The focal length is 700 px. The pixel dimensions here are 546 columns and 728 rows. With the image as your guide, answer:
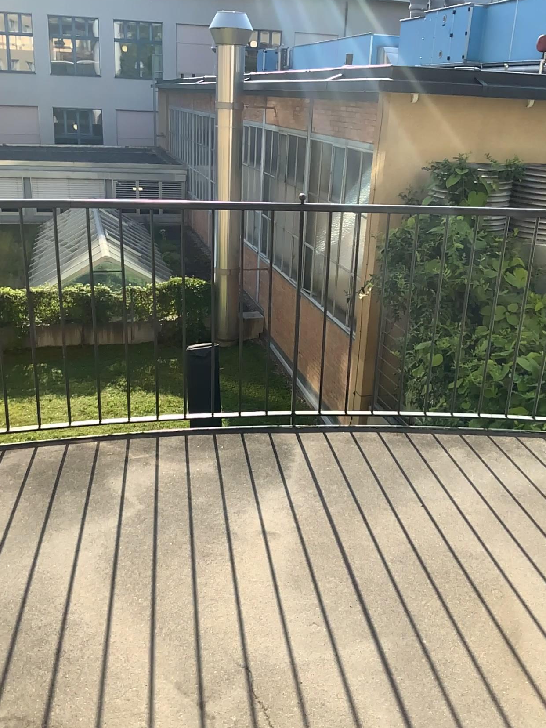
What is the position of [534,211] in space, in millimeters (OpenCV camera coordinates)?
(1140, -659, 3061)

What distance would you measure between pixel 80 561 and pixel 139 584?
23 centimetres

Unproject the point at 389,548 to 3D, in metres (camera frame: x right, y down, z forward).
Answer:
(0.40, 0.64, 2.41)

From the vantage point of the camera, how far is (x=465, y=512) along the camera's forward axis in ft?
8.65

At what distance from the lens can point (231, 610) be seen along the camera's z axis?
2089mm

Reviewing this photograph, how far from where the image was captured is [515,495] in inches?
109

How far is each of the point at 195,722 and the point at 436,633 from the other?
75 centimetres

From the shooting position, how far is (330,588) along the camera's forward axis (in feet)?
7.25

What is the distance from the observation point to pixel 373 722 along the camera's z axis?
1.73 m

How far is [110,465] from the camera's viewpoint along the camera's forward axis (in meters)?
2.87

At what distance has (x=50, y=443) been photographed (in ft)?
9.91

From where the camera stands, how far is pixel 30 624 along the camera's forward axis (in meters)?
2.00

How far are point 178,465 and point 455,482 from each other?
44.7 inches

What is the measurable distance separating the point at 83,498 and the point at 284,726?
4.03 ft

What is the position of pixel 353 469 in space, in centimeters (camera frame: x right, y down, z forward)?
(34, 44, 294)

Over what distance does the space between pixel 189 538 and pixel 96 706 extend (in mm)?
737

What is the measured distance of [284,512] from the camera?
261cm
